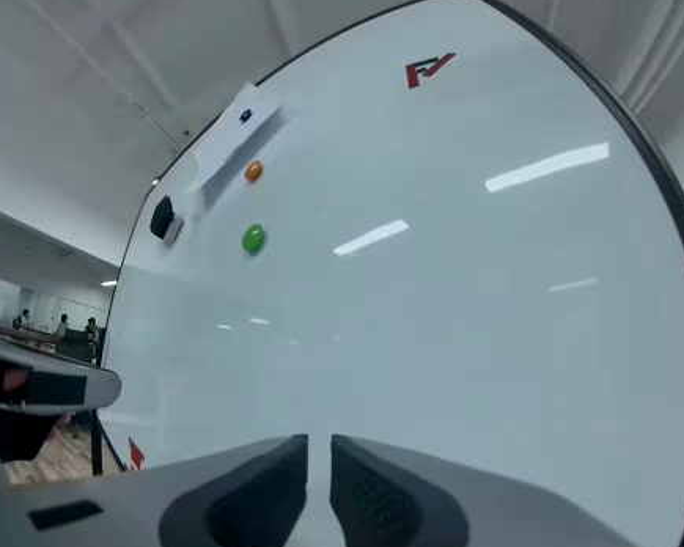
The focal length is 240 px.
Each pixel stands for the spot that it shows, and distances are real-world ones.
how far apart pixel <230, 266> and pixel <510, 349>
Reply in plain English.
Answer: They're about 266 mm apart.
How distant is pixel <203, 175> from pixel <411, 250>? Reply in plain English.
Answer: ~387 mm
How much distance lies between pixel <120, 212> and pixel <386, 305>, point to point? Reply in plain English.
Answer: I'd say 4711 mm.
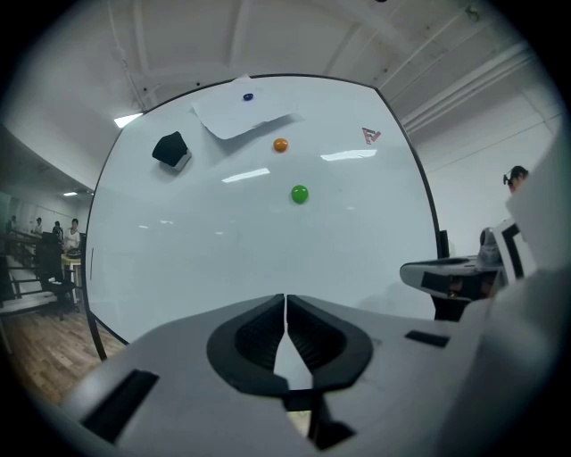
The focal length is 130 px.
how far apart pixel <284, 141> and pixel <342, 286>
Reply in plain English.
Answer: They're about 300 mm apart.
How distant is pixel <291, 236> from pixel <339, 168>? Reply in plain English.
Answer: ~170 mm
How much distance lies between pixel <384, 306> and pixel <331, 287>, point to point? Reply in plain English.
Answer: I'd say 122 mm.
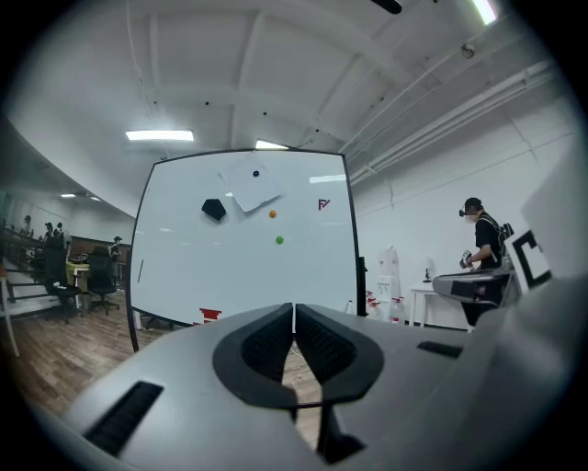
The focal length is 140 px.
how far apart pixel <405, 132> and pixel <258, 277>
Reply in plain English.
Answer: They're about 3521 mm apart.
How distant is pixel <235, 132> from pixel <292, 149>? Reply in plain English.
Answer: ~2851 mm
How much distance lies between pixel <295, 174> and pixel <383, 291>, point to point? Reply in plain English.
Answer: I'd say 2555 mm.
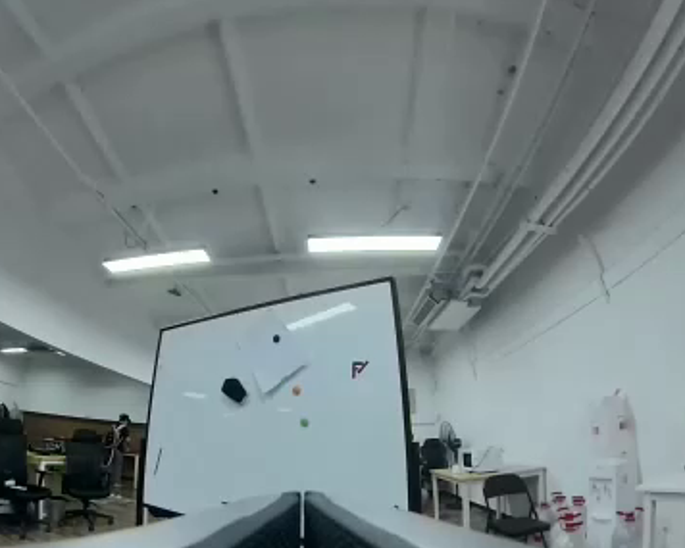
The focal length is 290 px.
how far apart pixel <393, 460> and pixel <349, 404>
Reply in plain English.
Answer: They're about 233 mm apart.
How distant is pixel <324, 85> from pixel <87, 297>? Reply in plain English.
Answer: ~4455 mm
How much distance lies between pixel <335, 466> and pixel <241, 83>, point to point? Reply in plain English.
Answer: I'd say 2909 mm.
